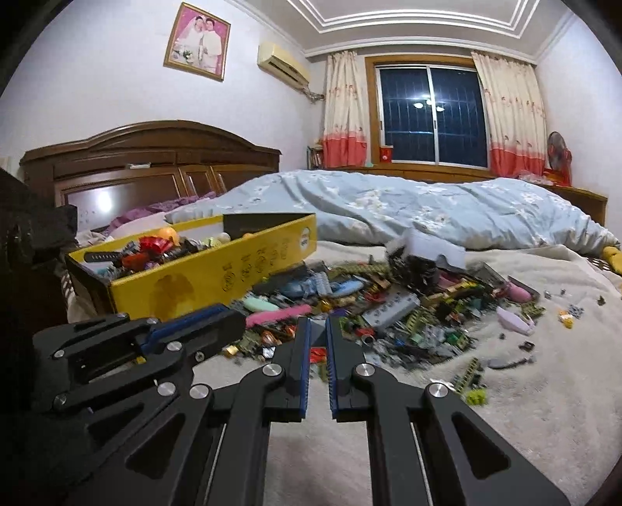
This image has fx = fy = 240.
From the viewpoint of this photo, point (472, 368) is 161 mm away.
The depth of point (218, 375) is 186 mm.
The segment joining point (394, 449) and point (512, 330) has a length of 266 mm.
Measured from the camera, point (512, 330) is 201 mm away.
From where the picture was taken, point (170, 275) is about 210 mm away.
